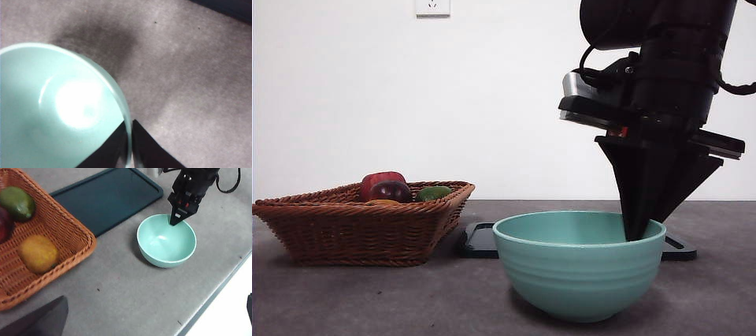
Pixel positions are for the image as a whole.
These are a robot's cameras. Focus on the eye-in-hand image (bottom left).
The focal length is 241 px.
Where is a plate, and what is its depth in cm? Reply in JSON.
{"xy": [107, 194], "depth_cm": 59.7}
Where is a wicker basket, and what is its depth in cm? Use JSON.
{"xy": [64, 228], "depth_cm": 46.3}
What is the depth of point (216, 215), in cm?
62.5
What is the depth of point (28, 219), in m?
0.487
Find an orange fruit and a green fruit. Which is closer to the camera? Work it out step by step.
Orange fruit: at (38, 253), depth ≈ 40.6 cm
Green fruit: at (17, 203), depth ≈ 45.9 cm
Comparison: 40.6 < 45.9
Closer to the camera: orange fruit
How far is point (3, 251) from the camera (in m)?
0.447
